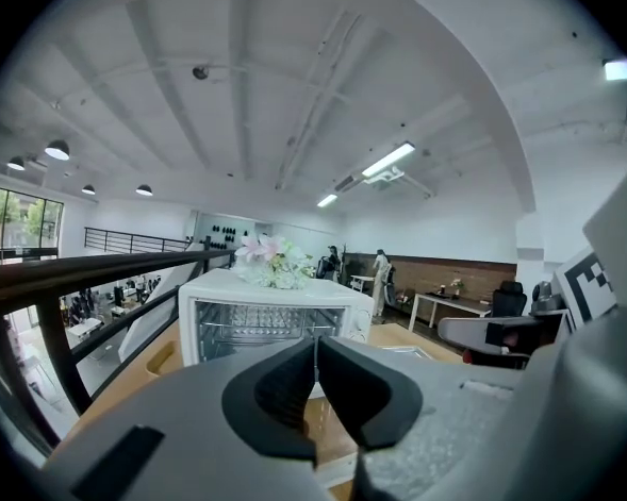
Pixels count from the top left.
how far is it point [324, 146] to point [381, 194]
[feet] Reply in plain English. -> The Euclidean distance from point [324, 146] to point [381, 194] measures 6.8 feet.
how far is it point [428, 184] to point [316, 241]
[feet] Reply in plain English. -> The Euclidean distance from point [428, 184] to point [316, 241] measures 12.9 feet.
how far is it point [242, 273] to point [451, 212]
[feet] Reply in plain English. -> The Euclidean distance from point [242, 273] to point [451, 212] measures 12.0 feet.
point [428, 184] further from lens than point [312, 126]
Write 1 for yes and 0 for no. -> 1
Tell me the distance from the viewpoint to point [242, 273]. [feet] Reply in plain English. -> The z-distance from the camera to point [242, 273] is 1.1 feet.
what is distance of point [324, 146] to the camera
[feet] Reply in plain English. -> The distance from the camera to point [324, 146] comes out to 10.4 feet.
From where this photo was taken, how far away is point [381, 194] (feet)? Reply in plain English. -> From the lens, point [381, 194] is about 13.7 feet away.
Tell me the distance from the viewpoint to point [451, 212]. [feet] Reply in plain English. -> Seen from the camera, point [451, 212] lies at a depth of 8.3 feet.
